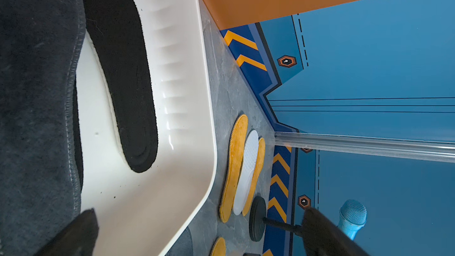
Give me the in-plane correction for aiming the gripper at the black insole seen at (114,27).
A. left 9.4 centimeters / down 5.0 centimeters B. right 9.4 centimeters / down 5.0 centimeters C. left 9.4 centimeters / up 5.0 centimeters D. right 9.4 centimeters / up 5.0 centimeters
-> C. left 9.4 centimeters / up 5.0 centimeters
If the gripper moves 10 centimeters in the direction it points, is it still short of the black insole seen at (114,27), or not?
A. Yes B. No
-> A. Yes
